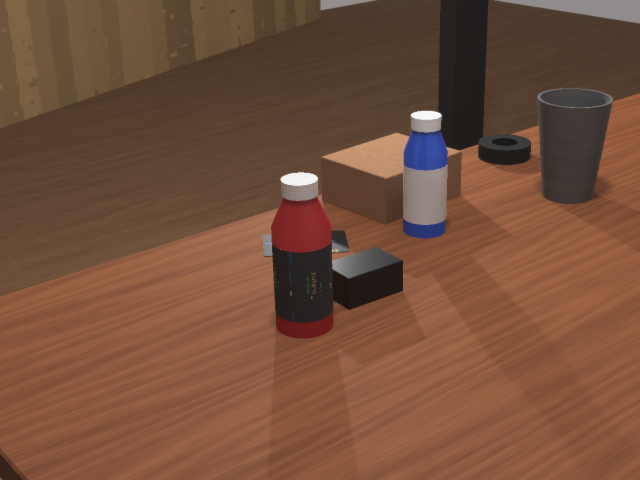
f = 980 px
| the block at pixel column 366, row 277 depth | 86 centimetres |
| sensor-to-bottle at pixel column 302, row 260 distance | 79 centimetres |
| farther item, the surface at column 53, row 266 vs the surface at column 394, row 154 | the surface at column 53, row 266 |
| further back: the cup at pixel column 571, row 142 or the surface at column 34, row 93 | the surface at column 34, row 93 |
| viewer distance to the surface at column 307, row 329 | 82 centimetres |
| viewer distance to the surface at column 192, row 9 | 521 centimetres |
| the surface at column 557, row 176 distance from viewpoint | 107 centimetres |
